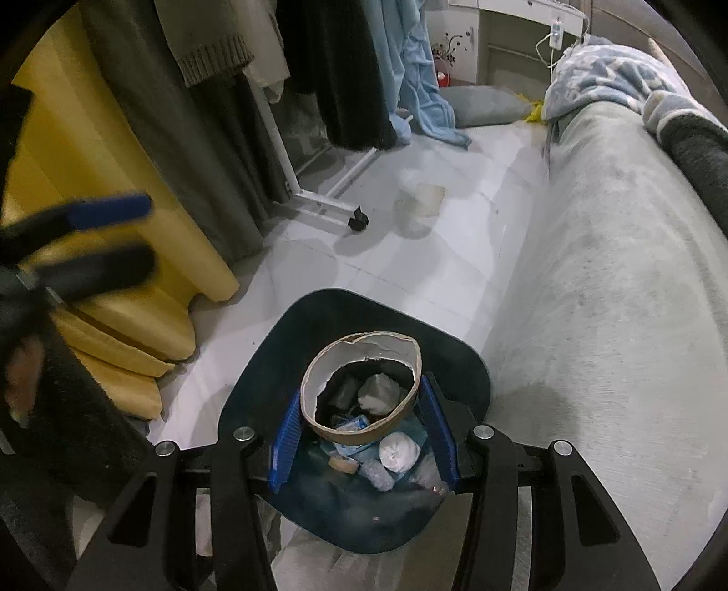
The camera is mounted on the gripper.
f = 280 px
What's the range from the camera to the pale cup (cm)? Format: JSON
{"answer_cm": 71.5}

